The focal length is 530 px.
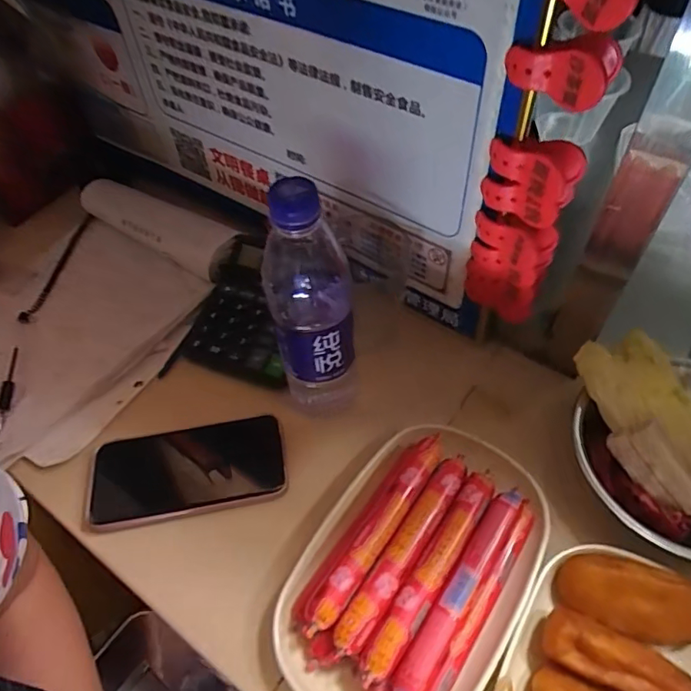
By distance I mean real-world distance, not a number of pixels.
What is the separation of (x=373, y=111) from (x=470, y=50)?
9.0 centimetres

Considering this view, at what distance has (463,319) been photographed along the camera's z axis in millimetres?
485

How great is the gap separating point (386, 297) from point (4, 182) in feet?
1.703

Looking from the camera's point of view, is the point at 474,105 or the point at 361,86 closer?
the point at 474,105

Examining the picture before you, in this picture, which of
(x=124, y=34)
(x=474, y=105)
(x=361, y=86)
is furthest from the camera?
(x=124, y=34)

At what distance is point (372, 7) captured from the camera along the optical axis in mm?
328

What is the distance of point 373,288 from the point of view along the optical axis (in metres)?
0.517

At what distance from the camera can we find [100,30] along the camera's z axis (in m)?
0.508

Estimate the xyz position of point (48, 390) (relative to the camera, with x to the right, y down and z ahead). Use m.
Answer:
(-0.277, 0.041, 0.493)

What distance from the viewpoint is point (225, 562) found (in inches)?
15.78

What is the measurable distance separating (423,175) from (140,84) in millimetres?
328

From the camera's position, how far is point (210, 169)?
0.558 m

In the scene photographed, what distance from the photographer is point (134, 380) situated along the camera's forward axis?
493 mm

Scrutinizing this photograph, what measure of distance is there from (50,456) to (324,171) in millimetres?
337

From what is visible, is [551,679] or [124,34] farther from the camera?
[124,34]

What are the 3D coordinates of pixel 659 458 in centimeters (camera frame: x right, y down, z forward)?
(22.4, 8.1, 37.9)

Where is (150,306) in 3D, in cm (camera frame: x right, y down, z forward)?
(-19.5, -3.9, 53.0)

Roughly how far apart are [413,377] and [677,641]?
267 mm

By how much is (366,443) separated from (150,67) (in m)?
0.404

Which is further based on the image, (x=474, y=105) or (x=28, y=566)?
(x=28, y=566)

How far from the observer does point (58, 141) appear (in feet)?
2.103

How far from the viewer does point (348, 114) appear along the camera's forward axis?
395mm

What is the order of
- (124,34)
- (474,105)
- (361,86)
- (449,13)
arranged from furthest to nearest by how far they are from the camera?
(124,34) → (361,86) → (474,105) → (449,13)
